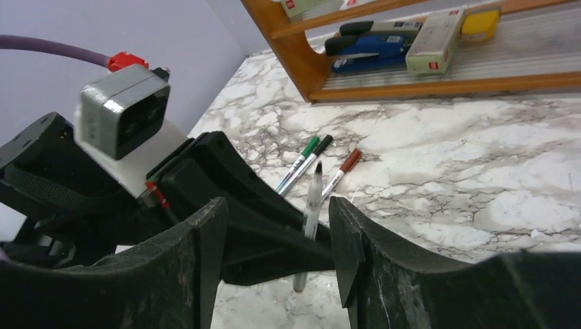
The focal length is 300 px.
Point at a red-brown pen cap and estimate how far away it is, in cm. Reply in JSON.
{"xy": [355, 154], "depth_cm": 43.2}
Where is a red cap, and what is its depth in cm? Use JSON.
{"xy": [124, 59], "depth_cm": 17.3}
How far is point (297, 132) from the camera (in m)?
0.55
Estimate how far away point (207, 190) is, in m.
0.18
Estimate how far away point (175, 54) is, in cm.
77.9
